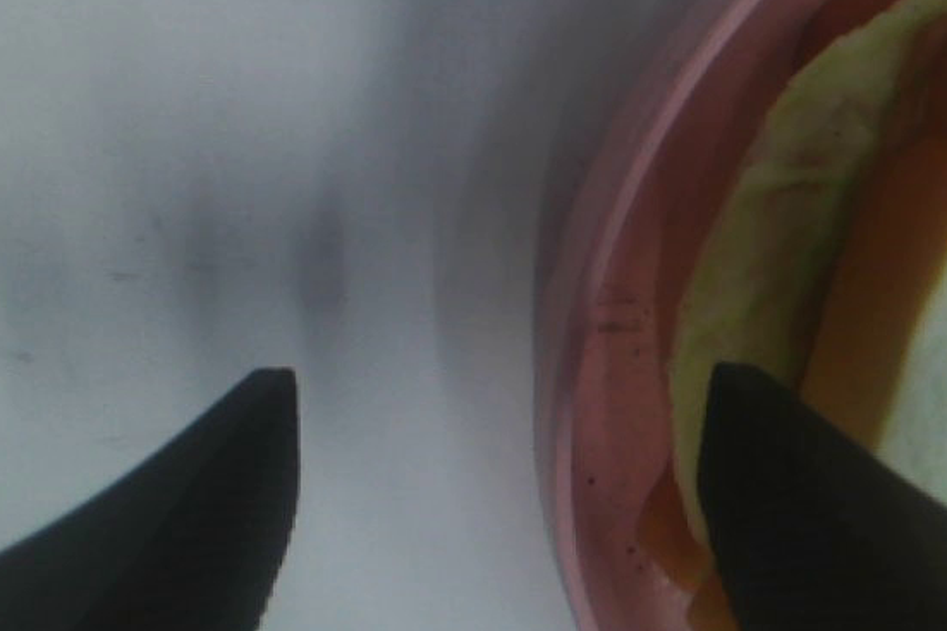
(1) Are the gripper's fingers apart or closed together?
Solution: Apart (open)
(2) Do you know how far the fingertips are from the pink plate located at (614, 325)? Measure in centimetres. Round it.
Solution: About 5 centimeters.
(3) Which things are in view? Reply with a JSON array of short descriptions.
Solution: ["pink dish", "pale yellow-green leafy-looking layer", "orange-brown and white item", "orange pieces", "pale grey-white surface", "two dark gripper fingers"]
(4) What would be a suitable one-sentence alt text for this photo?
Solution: Two dark gripper fingers hover over a pale surface and a pink dish holding layered, food-like items.
